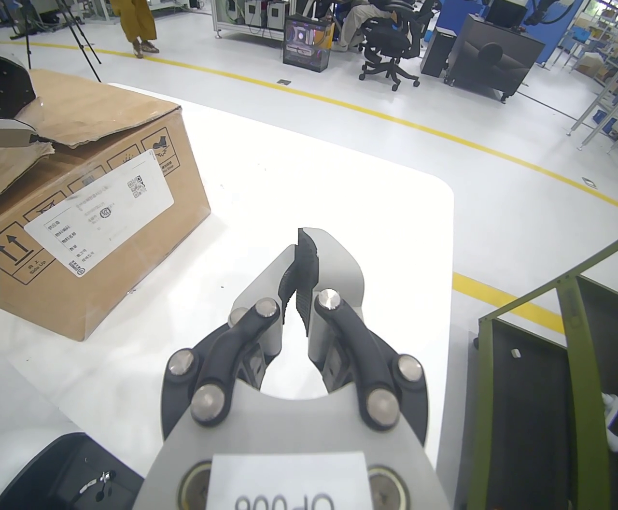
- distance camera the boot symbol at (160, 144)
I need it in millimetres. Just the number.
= 244
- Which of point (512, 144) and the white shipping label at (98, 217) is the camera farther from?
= point (512, 144)
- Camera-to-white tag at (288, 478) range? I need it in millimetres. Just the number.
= 44
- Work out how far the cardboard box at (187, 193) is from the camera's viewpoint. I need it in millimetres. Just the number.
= 308
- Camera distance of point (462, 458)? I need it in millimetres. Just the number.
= 684
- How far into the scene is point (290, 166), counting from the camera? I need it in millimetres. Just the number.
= 459
